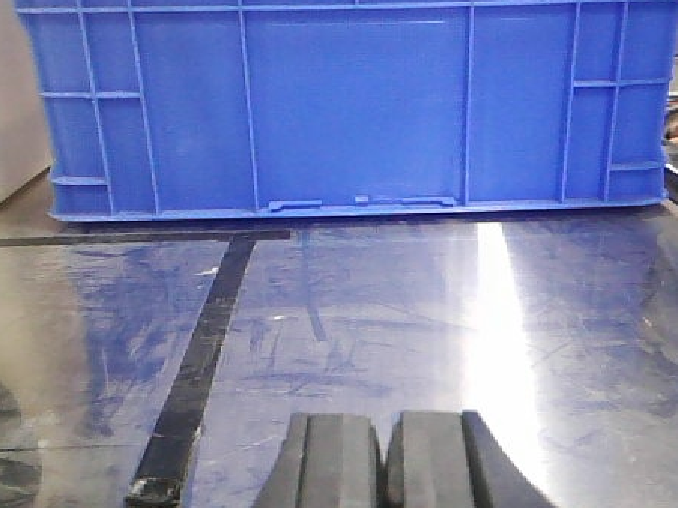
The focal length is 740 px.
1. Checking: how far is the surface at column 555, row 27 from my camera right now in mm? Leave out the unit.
454
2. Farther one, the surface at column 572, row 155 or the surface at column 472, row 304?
surface at column 572, row 155
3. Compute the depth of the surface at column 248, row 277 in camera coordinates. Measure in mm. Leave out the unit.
414
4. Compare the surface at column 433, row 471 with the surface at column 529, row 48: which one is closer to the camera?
surface at column 433, row 471
